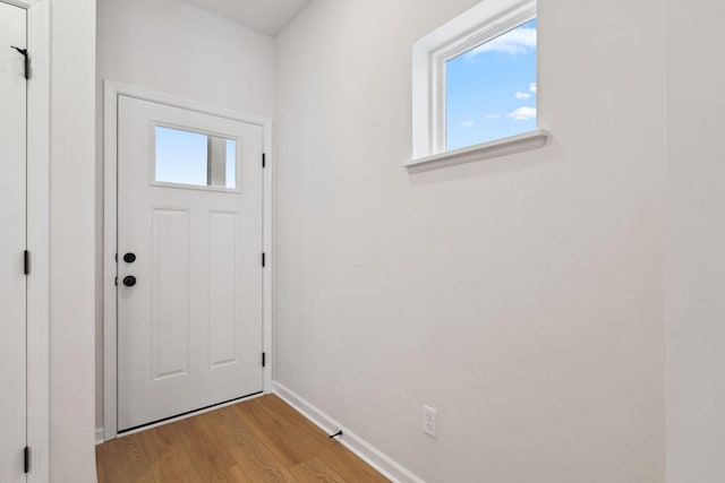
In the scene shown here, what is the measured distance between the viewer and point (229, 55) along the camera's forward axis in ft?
8.46

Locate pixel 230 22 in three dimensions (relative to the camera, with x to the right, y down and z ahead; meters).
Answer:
(-0.96, -1.60, 2.57)

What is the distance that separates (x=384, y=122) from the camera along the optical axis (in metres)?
1.80

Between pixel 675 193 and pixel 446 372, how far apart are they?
1.15 metres

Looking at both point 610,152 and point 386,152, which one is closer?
point 610,152

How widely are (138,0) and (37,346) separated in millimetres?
2090

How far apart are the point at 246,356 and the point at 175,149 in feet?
5.09

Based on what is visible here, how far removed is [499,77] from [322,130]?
3.72 ft

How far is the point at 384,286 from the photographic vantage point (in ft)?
5.94

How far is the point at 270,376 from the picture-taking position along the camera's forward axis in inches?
108

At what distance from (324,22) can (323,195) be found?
1.10 metres

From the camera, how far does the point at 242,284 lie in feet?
8.65

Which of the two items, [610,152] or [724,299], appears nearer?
[724,299]

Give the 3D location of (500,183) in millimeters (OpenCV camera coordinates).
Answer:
(508, -213, 1309)

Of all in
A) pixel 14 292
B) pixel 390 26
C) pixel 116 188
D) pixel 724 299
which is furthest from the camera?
pixel 116 188

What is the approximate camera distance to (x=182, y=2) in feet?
7.80

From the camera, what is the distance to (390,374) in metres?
1.78

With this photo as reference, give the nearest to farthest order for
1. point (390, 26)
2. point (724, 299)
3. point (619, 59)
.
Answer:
1. point (724, 299)
2. point (619, 59)
3. point (390, 26)

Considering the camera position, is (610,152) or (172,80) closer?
(610,152)

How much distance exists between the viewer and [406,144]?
1.69 meters

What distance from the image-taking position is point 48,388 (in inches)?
57.2

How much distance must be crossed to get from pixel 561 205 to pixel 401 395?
1.13 m

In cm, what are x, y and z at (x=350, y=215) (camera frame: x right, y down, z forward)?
(-7, -15, 204)
